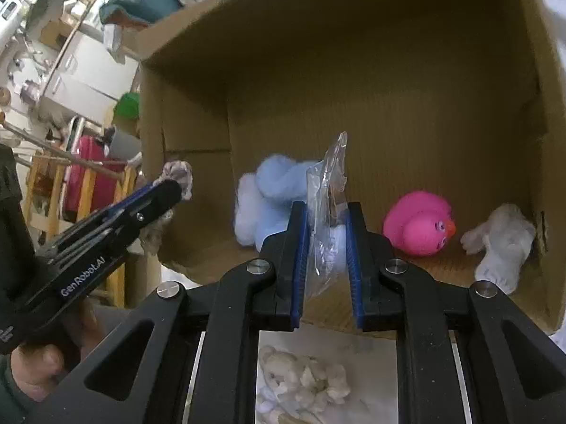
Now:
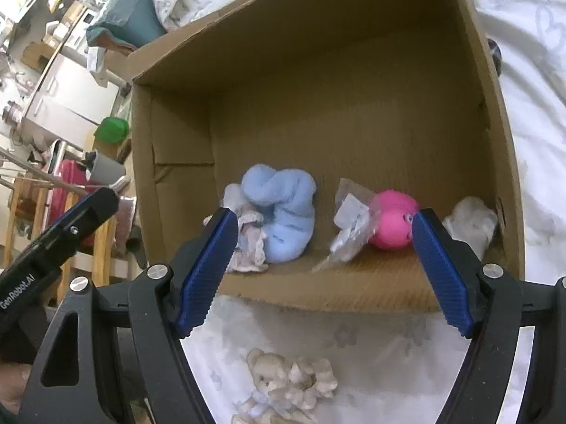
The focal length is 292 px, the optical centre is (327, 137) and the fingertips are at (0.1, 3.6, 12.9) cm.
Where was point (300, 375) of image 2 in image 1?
[312, 380]
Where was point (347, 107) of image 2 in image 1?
[376, 96]
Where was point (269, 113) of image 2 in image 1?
[290, 98]
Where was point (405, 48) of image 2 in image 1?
[444, 31]
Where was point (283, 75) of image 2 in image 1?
[306, 56]
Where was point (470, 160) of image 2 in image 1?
[511, 163]
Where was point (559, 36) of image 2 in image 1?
out of view
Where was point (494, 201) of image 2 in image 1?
[534, 212]
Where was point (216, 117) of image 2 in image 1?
[233, 99]
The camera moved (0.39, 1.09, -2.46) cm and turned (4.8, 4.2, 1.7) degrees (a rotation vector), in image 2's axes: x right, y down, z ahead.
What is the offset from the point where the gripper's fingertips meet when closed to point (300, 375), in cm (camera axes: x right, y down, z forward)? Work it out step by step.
In image 1: (312, 380)
Lens distortion: too large to triangulate
Depth ≈ 17.2 cm
Right of the camera ≈ -2.1 cm
Down from the camera ≈ 18.7 cm
Offset = (right, down, depth) - fingertips = (-2.1, 18.7, 17.2) - (0.1, 3.6, 12.9) = (-2.2, 15.1, 4.3) cm
Between the fingers? no
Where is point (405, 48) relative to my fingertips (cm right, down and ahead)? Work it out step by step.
In image 1: (444, 31)
Lens distortion: too large to triangulate
Depth ≈ 22.4 cm
Right of the camera ≈ 6.4 cm
Down from the camera ≈ -7.2 cm
Offset = (right, down, depth) - fingertips = (6.4, -7.2, 22.4) - (0.1, 3.6, 12.9) = (6.3, -10.8, 9.5) cm
Between the fingers? no
